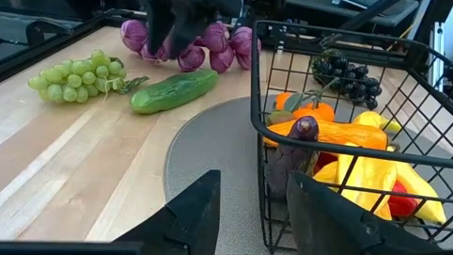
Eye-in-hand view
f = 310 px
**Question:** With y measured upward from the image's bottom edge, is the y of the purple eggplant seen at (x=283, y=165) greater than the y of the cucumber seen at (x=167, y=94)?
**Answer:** no

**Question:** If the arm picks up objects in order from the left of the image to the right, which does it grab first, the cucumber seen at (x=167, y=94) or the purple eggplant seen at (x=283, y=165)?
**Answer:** the cucumber

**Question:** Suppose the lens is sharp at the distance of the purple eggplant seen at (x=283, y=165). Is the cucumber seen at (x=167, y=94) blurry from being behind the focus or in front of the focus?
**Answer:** behind the focus

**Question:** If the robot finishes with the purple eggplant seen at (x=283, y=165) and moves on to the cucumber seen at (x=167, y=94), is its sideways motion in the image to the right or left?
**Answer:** left

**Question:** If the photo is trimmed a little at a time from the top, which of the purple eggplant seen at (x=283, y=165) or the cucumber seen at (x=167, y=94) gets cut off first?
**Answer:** the cucumber

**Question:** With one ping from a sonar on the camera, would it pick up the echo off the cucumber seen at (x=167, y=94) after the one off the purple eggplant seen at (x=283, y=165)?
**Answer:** yes

